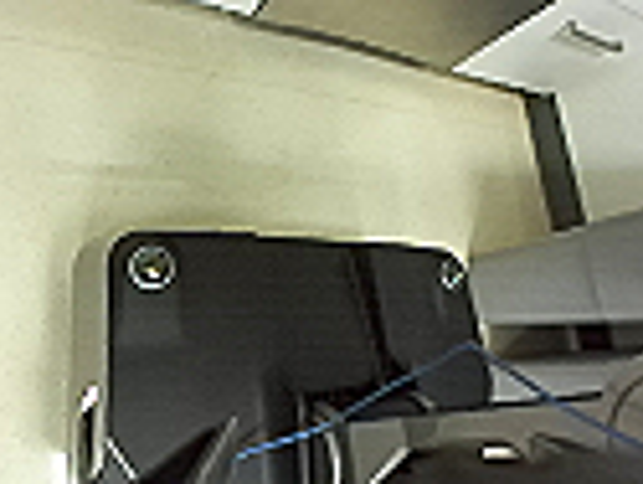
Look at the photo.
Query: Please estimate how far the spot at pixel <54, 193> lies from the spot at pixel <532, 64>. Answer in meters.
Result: 1.288 m.
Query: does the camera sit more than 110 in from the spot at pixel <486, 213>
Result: No.
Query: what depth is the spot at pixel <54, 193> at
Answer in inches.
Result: 31.3 in.
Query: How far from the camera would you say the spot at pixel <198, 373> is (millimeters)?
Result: 569 mm.
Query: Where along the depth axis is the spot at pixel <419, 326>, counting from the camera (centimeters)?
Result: 79.2 cm.
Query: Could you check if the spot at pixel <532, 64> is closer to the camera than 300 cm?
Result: Yes.
